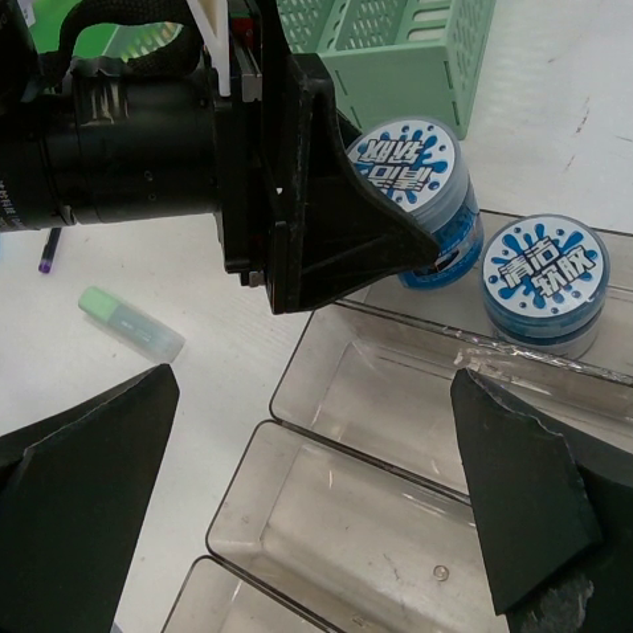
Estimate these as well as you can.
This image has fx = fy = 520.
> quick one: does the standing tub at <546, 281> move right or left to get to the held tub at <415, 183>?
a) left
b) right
a
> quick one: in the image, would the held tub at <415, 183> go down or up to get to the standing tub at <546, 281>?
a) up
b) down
b
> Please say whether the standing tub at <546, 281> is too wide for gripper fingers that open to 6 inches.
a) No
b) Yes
a
